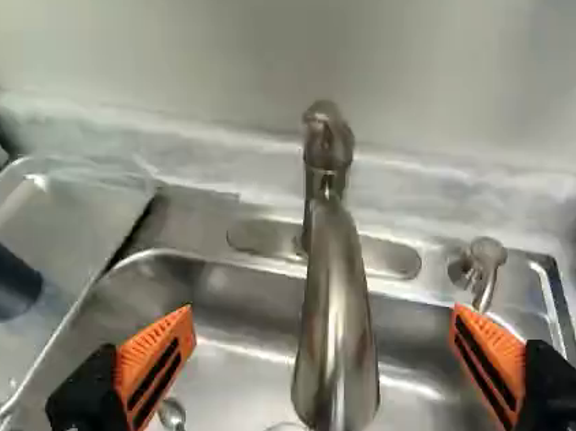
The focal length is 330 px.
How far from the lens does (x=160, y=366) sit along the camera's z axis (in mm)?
150

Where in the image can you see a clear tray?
[90, 218]

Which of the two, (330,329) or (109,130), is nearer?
(330,329)

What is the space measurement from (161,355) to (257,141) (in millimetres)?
331

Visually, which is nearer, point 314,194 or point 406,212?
point 314,194

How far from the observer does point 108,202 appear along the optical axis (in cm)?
50.0

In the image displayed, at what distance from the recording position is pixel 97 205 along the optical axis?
49.8 centimetres

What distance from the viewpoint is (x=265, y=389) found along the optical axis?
1.710 ft

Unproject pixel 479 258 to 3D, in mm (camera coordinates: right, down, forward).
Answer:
(218, 49, 350)

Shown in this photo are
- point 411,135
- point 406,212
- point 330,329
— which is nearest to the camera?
point 330,329

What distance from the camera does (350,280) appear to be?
0.595 feet

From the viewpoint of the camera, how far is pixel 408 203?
438 mm

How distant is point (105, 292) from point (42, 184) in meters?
0.224

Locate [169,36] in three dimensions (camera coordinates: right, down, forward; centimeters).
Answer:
(-12.7, -19.5, 38.2)

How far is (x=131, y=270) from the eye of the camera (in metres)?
0.448

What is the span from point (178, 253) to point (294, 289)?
16.2cm

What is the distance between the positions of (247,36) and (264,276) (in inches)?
10.89

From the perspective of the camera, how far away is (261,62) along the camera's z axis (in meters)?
0.376
